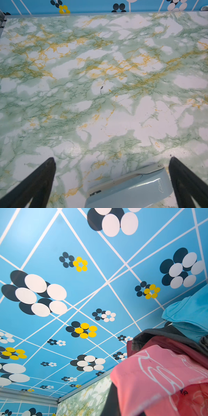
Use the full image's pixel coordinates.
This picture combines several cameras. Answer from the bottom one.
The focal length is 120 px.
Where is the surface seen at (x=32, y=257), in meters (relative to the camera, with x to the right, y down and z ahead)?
(-0.176, -0.129, 0.317)

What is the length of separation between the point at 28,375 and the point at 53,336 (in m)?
0.34

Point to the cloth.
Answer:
(152,375)

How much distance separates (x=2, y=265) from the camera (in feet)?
1.09

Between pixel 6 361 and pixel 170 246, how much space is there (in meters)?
0.77

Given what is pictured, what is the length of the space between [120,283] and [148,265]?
9.5 centimetres

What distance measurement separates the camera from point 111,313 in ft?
1.41

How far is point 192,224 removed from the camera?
24.8cm

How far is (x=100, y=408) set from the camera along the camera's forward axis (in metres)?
0.56

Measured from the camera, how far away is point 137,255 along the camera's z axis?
0.984 feet

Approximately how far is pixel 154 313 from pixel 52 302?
362 millimetres

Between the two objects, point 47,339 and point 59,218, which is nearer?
point 59,218

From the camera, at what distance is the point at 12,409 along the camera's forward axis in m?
0.73

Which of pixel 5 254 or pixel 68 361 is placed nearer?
pixel 5 254

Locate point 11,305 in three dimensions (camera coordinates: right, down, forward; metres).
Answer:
(-0.285, -0.019, 0.409)

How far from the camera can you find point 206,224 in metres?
0.24

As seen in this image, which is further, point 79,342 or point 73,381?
point 73,381

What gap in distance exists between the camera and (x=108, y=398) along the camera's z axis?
70mm
